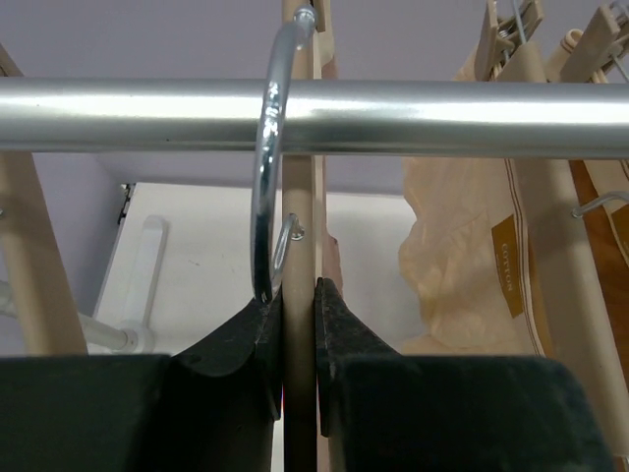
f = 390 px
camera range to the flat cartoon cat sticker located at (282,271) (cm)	Can't see any flat cartoon cat sticker
the rail located at (442,118) camera depth (cm)	9.6
metal hook position in the image	(263,197)
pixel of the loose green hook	No loose green hook visible
